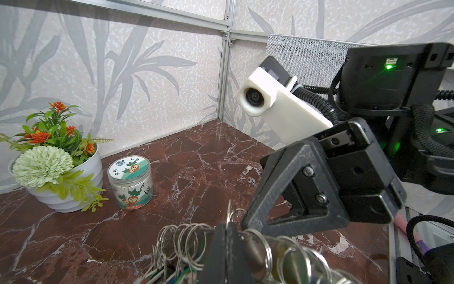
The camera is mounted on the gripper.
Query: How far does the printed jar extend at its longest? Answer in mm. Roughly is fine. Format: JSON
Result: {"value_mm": 115}
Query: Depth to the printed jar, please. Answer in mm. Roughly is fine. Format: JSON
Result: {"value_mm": 346}
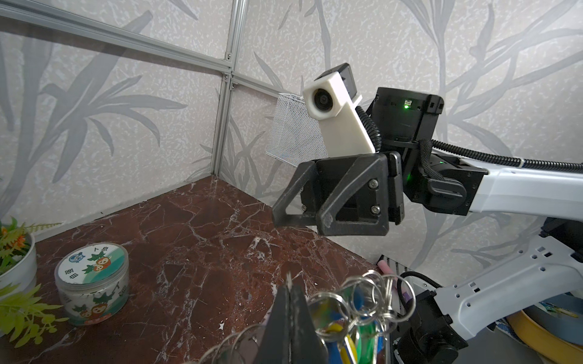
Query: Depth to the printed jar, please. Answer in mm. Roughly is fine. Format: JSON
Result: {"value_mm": 306}
